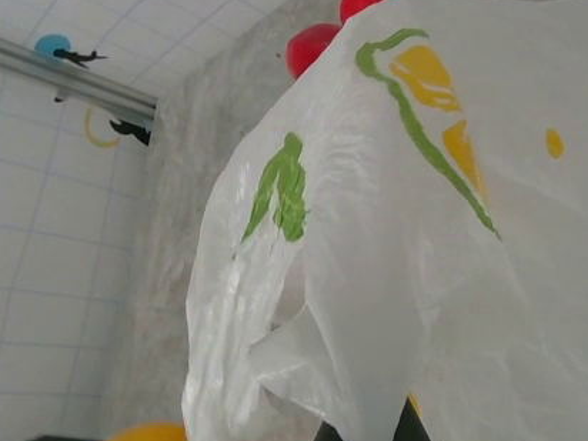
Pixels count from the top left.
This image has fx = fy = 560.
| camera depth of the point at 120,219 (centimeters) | 92 |
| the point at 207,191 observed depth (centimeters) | 69 |
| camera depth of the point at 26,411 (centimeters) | 80 |
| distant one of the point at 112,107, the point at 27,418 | point at 112,107 |
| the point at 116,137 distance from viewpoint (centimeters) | 94 |
